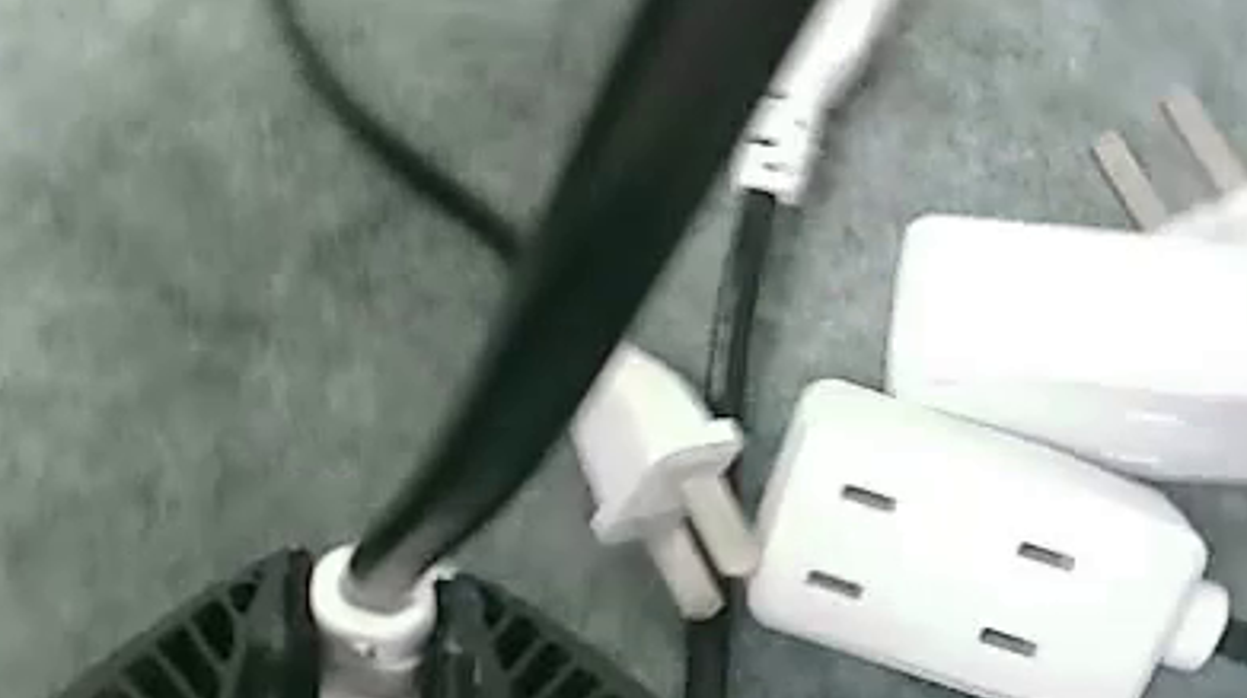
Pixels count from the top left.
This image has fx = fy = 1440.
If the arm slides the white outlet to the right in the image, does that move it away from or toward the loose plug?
away from
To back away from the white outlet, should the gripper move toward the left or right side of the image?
left
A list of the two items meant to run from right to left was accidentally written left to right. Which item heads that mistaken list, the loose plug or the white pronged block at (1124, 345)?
the loose plug
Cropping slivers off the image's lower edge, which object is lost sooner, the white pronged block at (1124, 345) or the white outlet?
the white outlet
